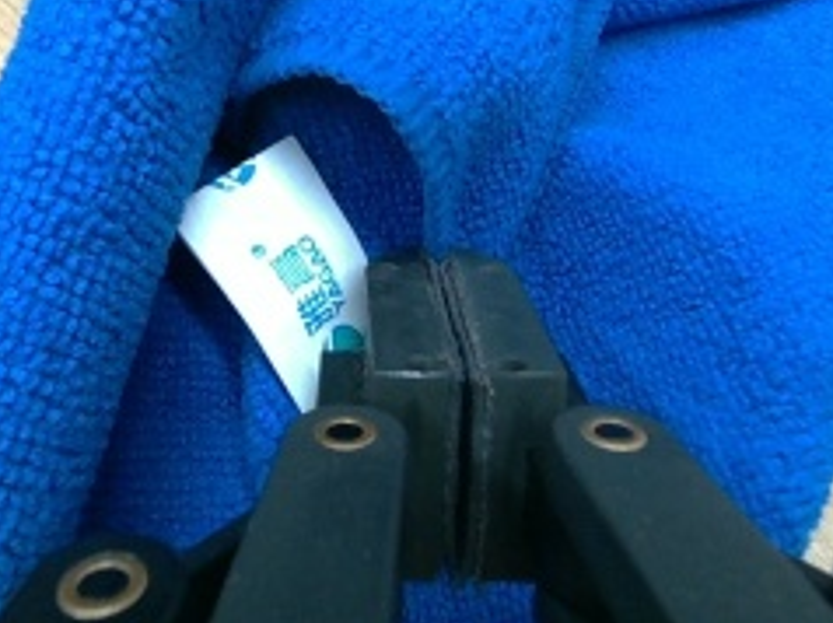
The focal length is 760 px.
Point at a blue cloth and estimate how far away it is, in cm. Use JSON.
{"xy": [565, 68], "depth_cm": 10.5}
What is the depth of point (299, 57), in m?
0.09
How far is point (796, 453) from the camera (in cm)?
8.5
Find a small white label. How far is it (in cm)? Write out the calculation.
Location: (267, 232)
Edge pixels: (240, 310), (350, 236)
Apparent size = √((350 - 240)² + (310 - 236)²) = 133 px
Physical size ≈ 1.8 cm
Distance = focal length · physical size / apparent size = 760 · 1.8 / 133 = 10.3 cm
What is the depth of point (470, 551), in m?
0.08
